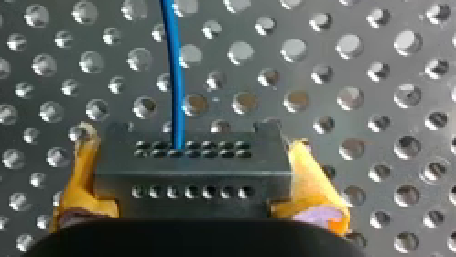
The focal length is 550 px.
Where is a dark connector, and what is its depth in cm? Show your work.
Pixel: (189, 169)
Edges: (96, 170), (290, 170)
Size in pixels = 290 - 96 = 194 px
Physical size: about 4.0 cm
Depth = focal length * physical size / size in pixels = 550 * 4.0 / 194 = 11.3 cm
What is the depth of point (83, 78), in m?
0.224
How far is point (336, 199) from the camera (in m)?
0.116
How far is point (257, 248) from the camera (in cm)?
8.1
